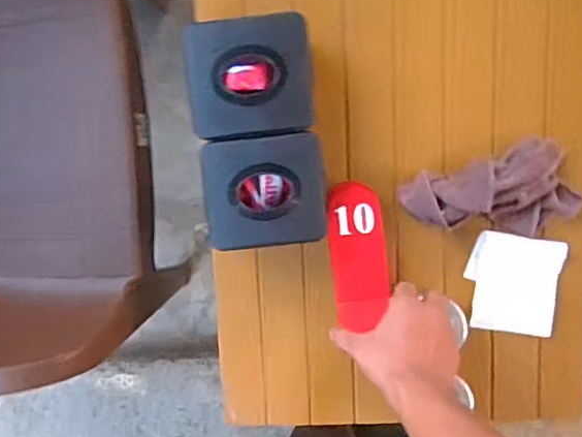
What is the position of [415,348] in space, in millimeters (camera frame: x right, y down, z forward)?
(109, 116, 521)

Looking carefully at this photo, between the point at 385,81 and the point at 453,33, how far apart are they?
9.0 centimetres

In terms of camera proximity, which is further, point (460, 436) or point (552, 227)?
point (552, 227)

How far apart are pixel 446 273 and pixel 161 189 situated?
2.002 ft

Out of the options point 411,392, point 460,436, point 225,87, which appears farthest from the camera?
point 225,87

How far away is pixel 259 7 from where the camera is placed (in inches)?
27.58

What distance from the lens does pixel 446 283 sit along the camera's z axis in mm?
722

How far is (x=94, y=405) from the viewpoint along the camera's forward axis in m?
1.104

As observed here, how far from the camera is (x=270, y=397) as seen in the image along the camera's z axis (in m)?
0.728

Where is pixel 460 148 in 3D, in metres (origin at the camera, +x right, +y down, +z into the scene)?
(0.197, -0.080, 0.714)

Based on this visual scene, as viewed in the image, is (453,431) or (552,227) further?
(552,227)

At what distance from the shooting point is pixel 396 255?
2.359 feet

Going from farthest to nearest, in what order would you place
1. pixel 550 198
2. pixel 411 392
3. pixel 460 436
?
pixel 550 198 > pixel 411 392 > pixel 460 436

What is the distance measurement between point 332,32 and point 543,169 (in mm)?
283

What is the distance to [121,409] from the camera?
1.108m

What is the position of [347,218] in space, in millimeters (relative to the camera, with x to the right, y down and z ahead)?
(63, 1, 681)

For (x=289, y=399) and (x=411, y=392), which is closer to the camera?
(x=411, y=392)

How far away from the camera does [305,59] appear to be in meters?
0.614

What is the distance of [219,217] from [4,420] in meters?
0.804

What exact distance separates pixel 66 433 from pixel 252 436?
373 millimetres

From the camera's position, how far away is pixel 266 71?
2.007 feet

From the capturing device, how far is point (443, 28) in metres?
0.702

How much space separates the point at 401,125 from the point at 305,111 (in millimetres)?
144
